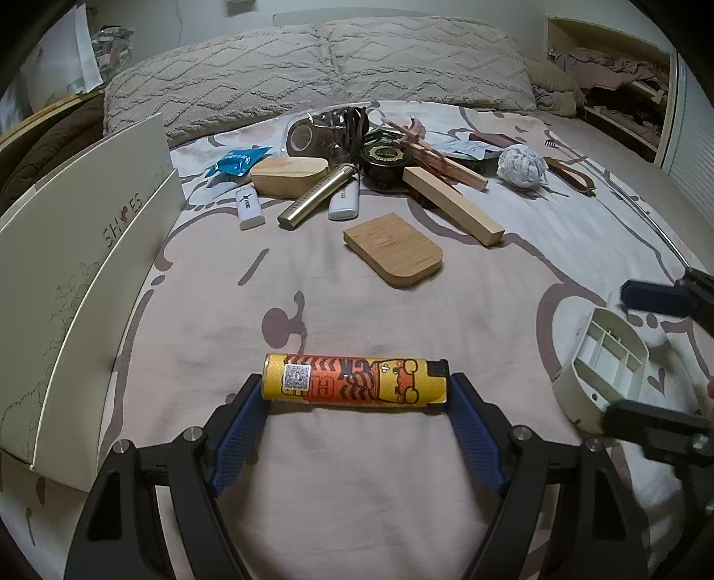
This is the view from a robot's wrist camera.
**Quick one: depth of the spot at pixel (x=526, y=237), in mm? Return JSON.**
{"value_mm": 172}

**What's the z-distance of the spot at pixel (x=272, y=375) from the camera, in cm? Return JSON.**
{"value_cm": 10.6}

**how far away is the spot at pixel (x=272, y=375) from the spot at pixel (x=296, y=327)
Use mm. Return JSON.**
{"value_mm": 35}

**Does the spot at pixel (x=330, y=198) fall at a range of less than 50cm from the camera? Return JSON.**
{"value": true}

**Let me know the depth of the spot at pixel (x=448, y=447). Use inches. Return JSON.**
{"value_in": 3.7}

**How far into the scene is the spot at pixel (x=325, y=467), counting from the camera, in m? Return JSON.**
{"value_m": 0.092}

